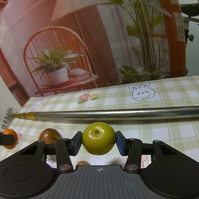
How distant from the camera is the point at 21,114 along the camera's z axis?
43.6cm

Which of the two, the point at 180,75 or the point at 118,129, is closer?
the point at 118,129

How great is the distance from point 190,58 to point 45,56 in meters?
1.06

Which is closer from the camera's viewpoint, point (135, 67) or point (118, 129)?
point (118, 129)

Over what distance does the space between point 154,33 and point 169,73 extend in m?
0.22

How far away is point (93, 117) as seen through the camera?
0.29 meters

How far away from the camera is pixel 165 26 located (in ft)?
1.25

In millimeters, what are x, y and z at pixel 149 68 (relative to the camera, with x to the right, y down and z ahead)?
(255, -161, 531)

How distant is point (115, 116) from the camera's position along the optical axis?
0.868 ft

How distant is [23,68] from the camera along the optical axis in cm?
60.5

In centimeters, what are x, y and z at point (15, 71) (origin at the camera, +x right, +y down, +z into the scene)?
(-57.6, -20.4, 61.6)

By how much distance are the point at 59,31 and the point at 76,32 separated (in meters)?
0.09

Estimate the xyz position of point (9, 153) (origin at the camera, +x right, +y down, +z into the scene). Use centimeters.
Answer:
(-33.6, 19.1, 29.1)

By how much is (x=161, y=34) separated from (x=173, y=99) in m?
0.34

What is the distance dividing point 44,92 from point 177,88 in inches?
29.54

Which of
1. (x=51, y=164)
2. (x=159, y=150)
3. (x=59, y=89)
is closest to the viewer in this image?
(x=159, y=150)

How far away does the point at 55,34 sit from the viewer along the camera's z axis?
0.47m

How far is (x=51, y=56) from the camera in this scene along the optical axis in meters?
0.55

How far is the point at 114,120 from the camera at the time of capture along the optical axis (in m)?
0.27

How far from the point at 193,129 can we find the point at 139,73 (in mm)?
426

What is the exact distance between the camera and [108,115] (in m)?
0.27

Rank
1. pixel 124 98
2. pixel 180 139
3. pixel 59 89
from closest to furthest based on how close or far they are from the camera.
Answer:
1. pixel 180 139
2. pixel 124 98
3. pixel 59 89

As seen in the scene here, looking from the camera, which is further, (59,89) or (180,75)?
(59,89)
